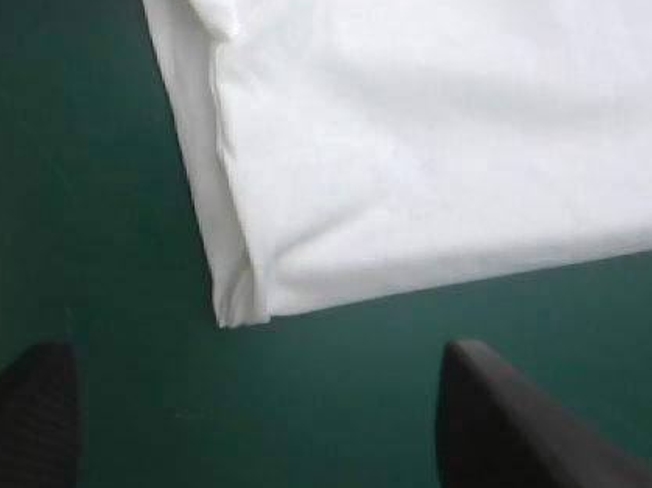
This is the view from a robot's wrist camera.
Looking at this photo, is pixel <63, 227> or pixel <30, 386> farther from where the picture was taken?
pixel <63, 227>
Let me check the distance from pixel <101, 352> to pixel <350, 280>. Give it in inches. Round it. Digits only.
3
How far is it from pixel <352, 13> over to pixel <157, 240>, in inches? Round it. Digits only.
4
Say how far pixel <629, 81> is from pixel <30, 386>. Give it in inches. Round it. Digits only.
9
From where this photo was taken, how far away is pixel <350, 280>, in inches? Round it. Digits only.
10
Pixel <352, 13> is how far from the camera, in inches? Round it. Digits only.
10
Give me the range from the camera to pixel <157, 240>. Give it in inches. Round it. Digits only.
10
